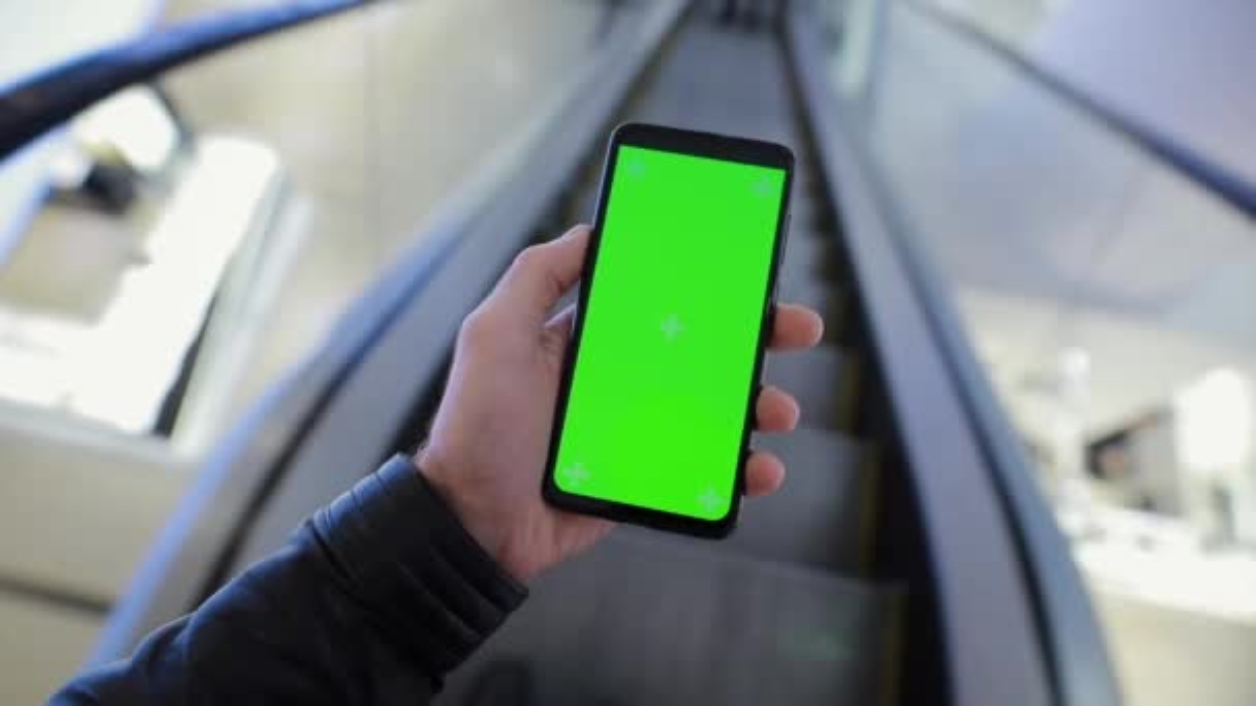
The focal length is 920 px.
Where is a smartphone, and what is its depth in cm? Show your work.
Pixel: (670, 331)
Endpoints: (633, 521), (707, 133)
Span in pixels = √((707 − 633)² + (521 − 133)²) = 395 px
Physical span ≈ 16.0 cm
Depth = focal length × physical span / span in pixels = 920 × 16.0 / 395 = 37.3 cm
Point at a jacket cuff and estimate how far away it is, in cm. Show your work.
Pixel: (416, 566)
Endpoints: (352, 490), (480, 640)
Span in pixels = √((480 − 352)² + (640 − 490)²) = 197 px
Physical span ≈ 7.3 cm
Depth = focal length × physical span / span in pixels = 920 × 7.3 / 197 = 34.1 cm
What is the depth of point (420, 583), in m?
0.335
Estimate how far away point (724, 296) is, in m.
0.375
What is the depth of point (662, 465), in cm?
37.0
